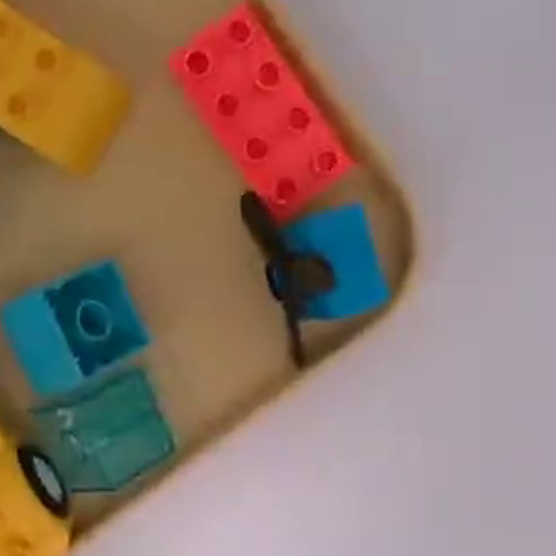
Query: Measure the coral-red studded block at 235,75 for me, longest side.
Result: The actual length of the coral-red studded block at 235,75 is close to 2.5 in.
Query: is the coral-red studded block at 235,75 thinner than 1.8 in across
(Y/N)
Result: Y
